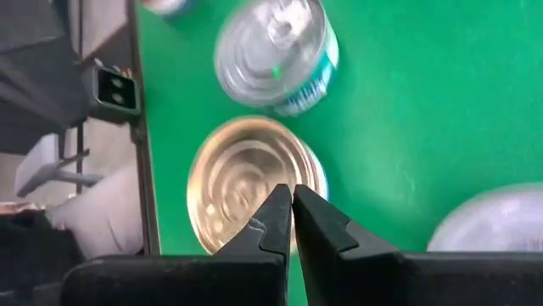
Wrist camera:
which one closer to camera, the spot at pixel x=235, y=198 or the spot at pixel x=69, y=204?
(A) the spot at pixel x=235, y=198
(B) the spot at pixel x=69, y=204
(A) the spot at pixel x=235, y=198

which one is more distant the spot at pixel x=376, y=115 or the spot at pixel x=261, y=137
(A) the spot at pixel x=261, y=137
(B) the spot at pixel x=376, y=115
(B) the spot at pixel x=376, y=115

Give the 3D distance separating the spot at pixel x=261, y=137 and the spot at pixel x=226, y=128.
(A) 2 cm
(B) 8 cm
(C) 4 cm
(A) 2 cm

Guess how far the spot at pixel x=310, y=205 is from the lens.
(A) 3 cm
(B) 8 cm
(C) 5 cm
(B) 8 cm

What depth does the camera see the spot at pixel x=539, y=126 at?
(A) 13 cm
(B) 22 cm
(A) 13 cm

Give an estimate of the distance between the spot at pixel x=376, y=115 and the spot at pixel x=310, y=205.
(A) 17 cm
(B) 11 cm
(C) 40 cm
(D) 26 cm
(B) 11 cm

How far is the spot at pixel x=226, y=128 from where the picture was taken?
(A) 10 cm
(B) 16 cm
(B) 16 cm

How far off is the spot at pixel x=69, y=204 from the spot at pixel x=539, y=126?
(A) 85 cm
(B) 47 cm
(A) 85 cm

